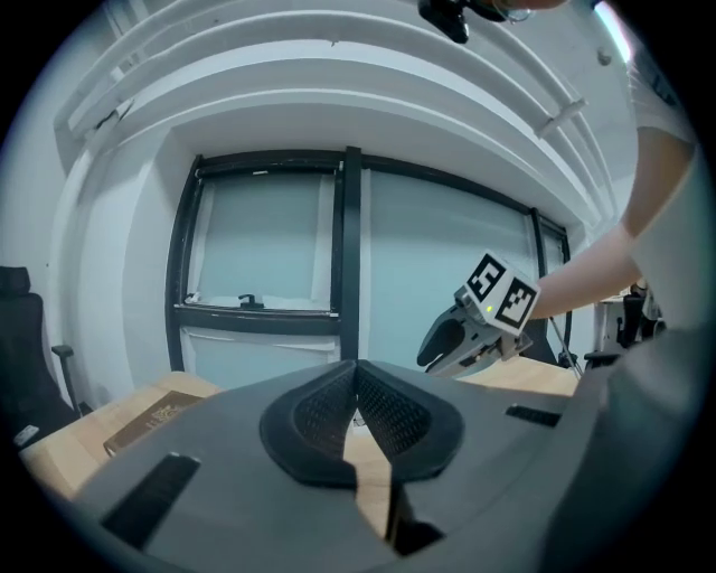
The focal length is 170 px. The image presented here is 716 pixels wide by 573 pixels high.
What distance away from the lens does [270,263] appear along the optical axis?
2.546 feet

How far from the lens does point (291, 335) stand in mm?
708

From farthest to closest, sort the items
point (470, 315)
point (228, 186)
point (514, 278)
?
1. point (228, 186)
2. point (470, 315)
3. point (514, 278)

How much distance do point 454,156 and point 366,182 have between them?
1.760 ft

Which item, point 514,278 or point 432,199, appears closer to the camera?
point 514,278

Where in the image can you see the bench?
(537, 379)

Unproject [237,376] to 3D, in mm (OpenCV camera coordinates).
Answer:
(-620, 480, 704)

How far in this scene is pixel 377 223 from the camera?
0.87 meters

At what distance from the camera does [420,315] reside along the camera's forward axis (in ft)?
2.90

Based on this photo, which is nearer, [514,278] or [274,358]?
[514,278]

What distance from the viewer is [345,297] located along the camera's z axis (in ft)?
2.32

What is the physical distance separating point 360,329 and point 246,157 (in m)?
1.12

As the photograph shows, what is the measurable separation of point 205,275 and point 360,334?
87.8cm

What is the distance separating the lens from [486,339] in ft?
0.58

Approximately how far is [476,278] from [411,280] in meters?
0.69

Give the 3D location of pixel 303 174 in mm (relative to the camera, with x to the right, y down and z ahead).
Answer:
(-281, -580, 773)

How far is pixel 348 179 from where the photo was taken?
74.8 cm

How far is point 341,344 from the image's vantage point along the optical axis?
2.290ft
